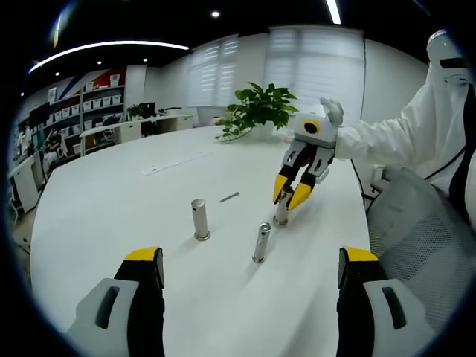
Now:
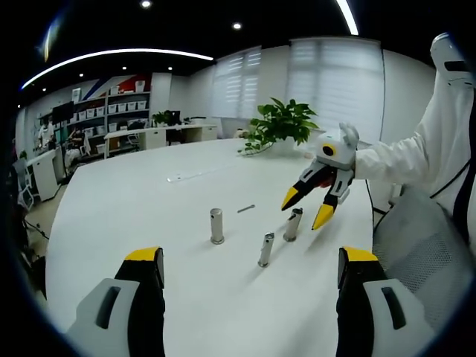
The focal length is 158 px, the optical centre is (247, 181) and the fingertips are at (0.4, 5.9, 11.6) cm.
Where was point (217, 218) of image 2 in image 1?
[199, 211]
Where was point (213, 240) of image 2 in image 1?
[198, 236]
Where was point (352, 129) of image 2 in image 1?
[336, 105]
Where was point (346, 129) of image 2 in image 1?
[329, 104]
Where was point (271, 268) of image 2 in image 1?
[266, 263]
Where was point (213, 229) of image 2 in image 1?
[197, 223]
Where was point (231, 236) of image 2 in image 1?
[217, 230]
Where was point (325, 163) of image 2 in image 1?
[306, 142]
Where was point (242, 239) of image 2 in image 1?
[229, 232]
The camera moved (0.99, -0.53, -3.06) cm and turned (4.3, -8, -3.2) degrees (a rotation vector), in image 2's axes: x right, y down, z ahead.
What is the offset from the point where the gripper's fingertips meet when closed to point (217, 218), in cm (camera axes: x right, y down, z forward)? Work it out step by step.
In image 1: (199, 211)
Lens distortion: small
With the camera's turn undone = (199, 211) rotated by (-4.3, 8, 3.2) degrees = (220, 220)
Shift in x = 220 − 217 = 3 px, too small to triangulate
Estimated depth ≈ 24.6 cm
Right of the camera ≈ -4.9 cm
Down from the camera ≈ 6.0 cm
Offset = (right, down, depth) − fingertips = (-4.9, 6.0, 24.6) − (0.4, 5.9, 11.6) = (-5.3, 0.1, 13.0) cm
Between the fingers? no
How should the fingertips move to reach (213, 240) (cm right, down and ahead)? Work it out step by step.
In image 1: (198, 236)
Lens distortion: small
With the camera's turn undone = (198, 236) rotated by (-4.3, 8, 3.2) degrees = (217, 245)
Shift in y = 245 − 240 = 5 px, too small to triangulate
Estimated depth ≈ 26.5 cm
Right of the camera ≈ -6.1 cm
Down from the camera ≈ 10.6 cm
Offset = (right, down, depth) − fingertips = (-6.1, 10.6, 26.5) − (0.4, 5.9, 11.6) = (-6.5, 4.7, 14.9) cm
Between the fingers? no
